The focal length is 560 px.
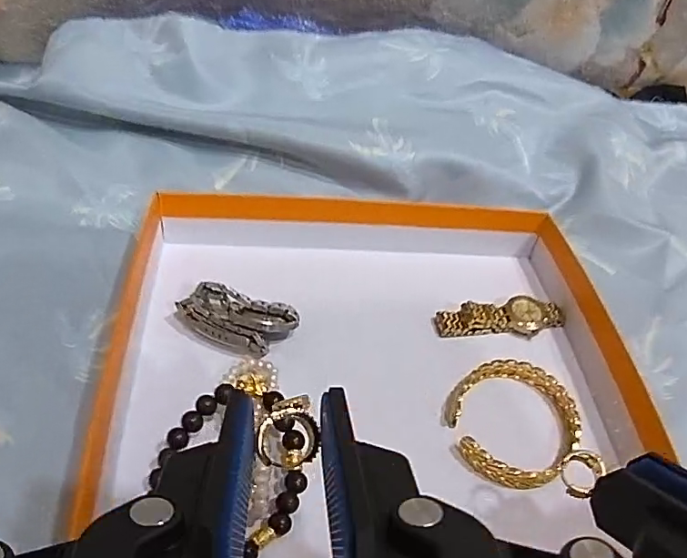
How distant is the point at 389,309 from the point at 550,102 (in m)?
0.21

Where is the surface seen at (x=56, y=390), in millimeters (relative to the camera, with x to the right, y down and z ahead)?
(-111, 45, 196)

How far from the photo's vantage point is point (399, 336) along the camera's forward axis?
248 millimetres

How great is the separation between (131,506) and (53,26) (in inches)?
14.90

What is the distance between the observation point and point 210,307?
0.23 m

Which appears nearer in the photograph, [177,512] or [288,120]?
[177,512]

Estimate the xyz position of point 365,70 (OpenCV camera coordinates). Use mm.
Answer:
(16, -134, 344)

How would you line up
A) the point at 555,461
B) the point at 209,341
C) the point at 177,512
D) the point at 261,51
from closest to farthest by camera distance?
the point at 177,512
the point at 555,461
the point at 209,341
the point at 261,51

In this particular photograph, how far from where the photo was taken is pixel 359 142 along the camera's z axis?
30.8cm

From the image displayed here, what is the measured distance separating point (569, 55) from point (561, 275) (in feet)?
0.81

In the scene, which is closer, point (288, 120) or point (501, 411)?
point (501, 411)

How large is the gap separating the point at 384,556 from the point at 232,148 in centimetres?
27.6

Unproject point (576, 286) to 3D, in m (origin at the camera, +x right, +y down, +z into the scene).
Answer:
(0.114, 0.004, 0.257)

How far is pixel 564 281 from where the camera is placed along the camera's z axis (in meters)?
0.27

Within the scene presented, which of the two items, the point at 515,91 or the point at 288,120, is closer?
the point at 288,120

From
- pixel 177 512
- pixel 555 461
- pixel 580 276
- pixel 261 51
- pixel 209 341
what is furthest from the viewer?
pixel 261 51

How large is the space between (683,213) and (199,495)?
364mm

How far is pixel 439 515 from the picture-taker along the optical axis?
78mm

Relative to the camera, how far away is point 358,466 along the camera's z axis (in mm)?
92

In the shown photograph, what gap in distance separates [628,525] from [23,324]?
0.24m

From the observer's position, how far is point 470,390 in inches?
9.07

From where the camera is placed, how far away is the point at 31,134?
0.976ft

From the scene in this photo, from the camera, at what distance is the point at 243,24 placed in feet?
1.13
